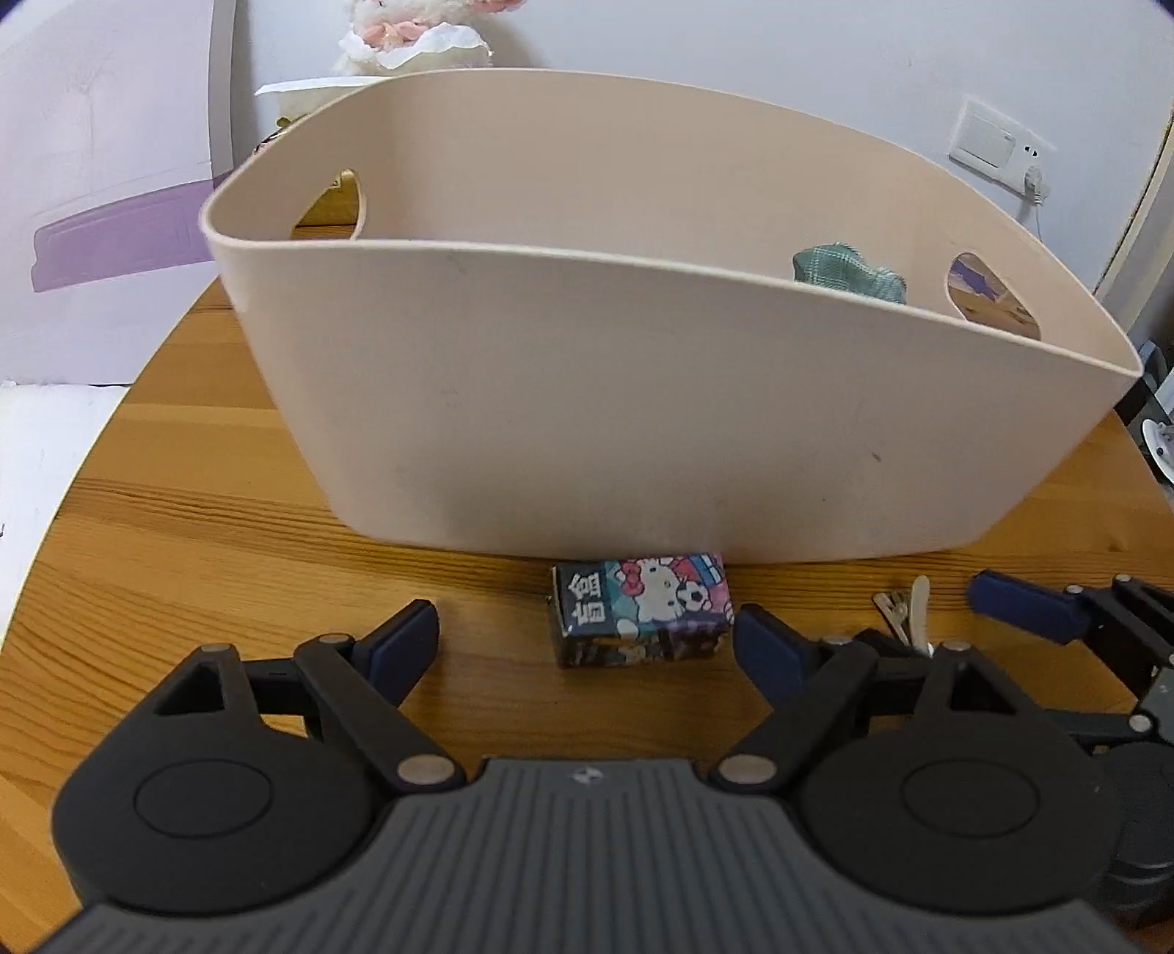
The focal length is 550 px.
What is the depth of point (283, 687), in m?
0.09
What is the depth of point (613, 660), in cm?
15.8
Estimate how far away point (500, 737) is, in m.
0.14
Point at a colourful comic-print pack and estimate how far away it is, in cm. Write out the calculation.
Location: (646, 607)
Endpoints: (553, 617), (731, 604)
Size in pixels = sqrt((731 - 553)^2 + (617 - 604)^2) = 178 px
Physical size ≈ 5.2 cm
Depth = focal length * physical size / size in pixels = 550 * 5.2 / 178 = 16.1 cm
